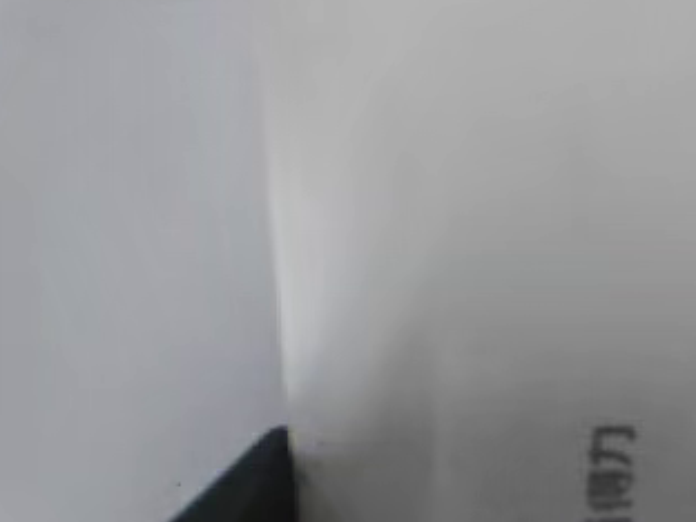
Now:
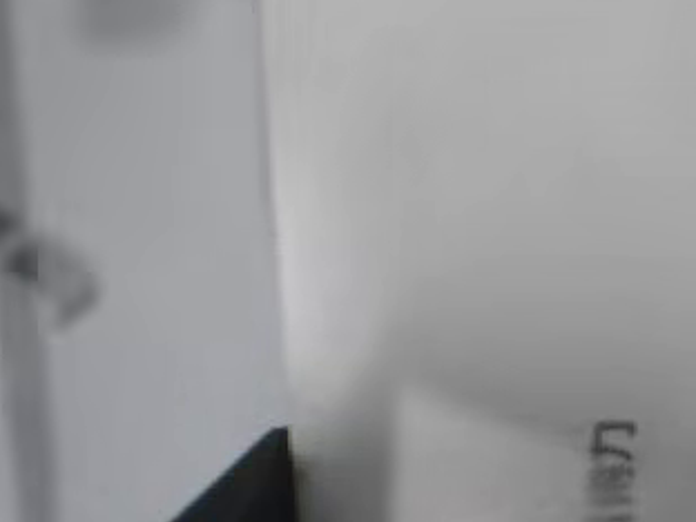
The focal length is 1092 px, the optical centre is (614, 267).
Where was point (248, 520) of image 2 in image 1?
on the gripper
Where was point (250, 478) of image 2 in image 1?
on the gripper
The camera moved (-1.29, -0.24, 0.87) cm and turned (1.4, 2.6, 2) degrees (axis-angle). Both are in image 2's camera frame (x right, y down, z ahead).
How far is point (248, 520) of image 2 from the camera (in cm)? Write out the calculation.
Same point in image 1: it moves with the camera, so can't triangulate
Depth by eye ≈ 9.4 cm
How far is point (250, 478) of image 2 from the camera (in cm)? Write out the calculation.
Same point in image 1: it moves with the camera, so can't triangulate
Depth by eye ≈ 10.2 cm
